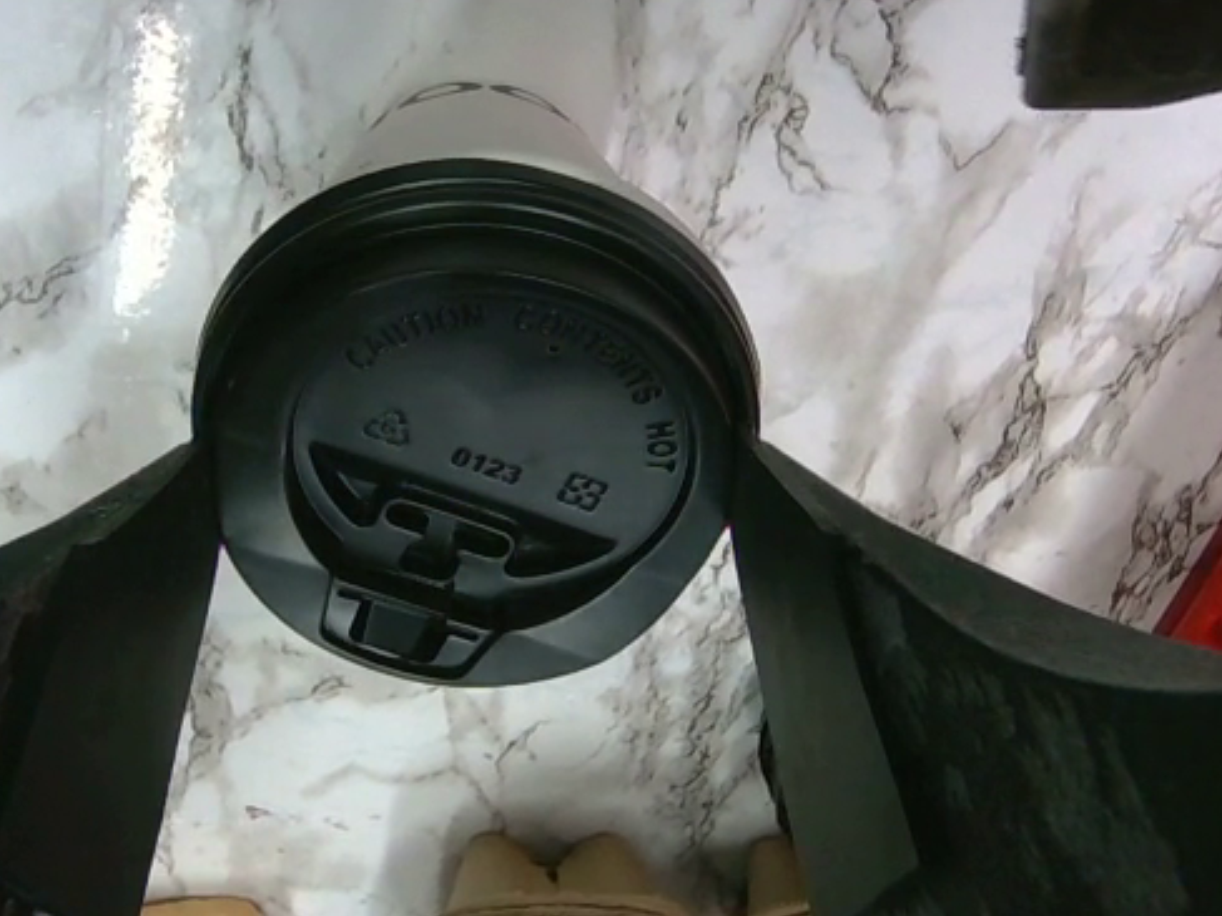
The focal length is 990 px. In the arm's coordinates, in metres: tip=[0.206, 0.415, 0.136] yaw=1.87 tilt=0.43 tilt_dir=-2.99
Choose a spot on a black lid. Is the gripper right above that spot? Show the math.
Black lid: at (478, 372)
Going straight down, the gripper lands at: (476, 459)
Error right in the image ≈ 0.000 m
Error up in the image ≈ 0.018 m
Image right, in the arm's axes = (cos(yaw), sin(yaw)) = (cos(1.87), sin(1.87)) = (-0.295, 0.956)
Image up, in the arm's axes = (-sin(yaw), cos(yaw)) = (-0.956, -0.295)
Move = error right * image right + error up * image up = 0.000 * (-0.295, 0.956) + 0.018 * (-0.956, -0.295) = (-0.017, -0.005) m
Target = tip + move = (0.206, 0.415) + (-0.017, -0.005) = (0.189, 0.410) m
Length of the move = sqrt((-0.017)^2 + (-0.005)^2) = 0.018 m
Lined up (within 0.02 m)? 0.018 < 0.02, so yes
